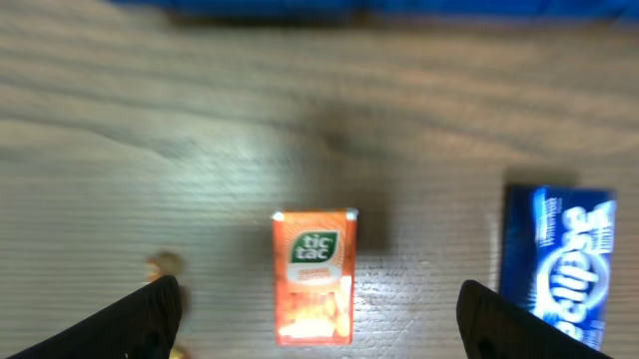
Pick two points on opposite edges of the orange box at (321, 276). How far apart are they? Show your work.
Real span ~ 3.6 cm
Opposite edges: (274, 277), (353, 276)
Span in the image = sqrt((353 - 274)**2 + (277 - 276)**2) = 79 px
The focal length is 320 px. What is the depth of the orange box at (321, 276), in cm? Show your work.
Distance from the camera = focal length * real span / span in the image = 320 * 3.6 / 79 = 14.6 cm
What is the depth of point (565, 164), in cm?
16.2
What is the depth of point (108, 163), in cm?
15.3
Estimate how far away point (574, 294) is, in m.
0.140
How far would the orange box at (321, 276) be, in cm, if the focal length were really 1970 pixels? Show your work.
Distance from the camera = focal length * real span / span in the image = 1970 * 3.6 / 79 = 89.8 cm
